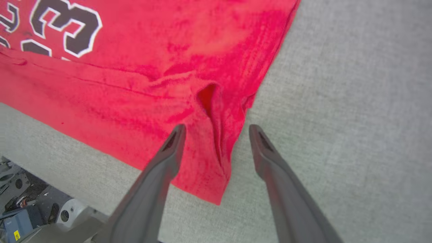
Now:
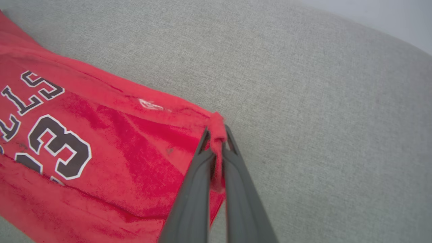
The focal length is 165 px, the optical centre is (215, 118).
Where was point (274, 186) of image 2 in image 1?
[343, 31]
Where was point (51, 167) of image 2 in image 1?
[60, 47]
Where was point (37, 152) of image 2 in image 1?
[42, 36]
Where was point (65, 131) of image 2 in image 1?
[69, 6]
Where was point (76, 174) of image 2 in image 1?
[87, 47]
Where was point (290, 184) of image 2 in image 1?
[366, 27]
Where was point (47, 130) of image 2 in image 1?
[49, 9]
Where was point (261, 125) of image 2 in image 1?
out of view
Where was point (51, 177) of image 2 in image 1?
[61, 58]
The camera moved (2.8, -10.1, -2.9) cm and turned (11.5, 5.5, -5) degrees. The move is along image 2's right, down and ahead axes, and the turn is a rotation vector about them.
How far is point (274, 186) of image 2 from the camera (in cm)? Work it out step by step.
Match in image 1: (343, 31)
Lens distortion: too large to triangulate
Estimated depth ~ 16.8 cm
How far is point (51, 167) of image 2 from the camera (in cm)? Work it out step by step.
Match in image 1: (60, 47)
Lens distortion: too large to triangulate
Estimated depth ~ 16.7 cm
